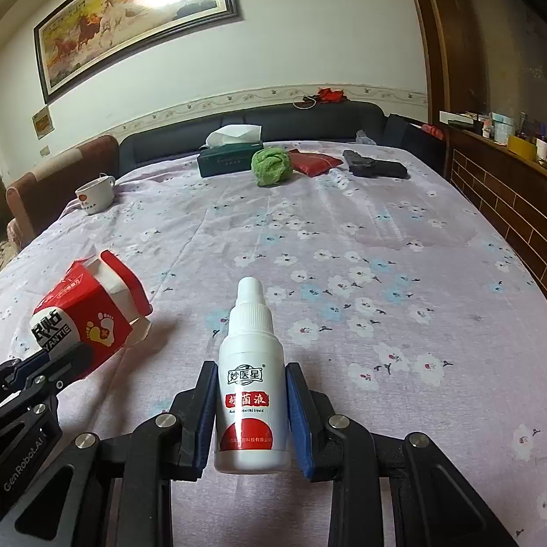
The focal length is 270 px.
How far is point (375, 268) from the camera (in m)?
0.231
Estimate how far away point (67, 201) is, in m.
1.392
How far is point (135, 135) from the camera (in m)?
1.570
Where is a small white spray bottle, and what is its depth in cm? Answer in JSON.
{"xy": [252, 407], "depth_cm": 9.2}
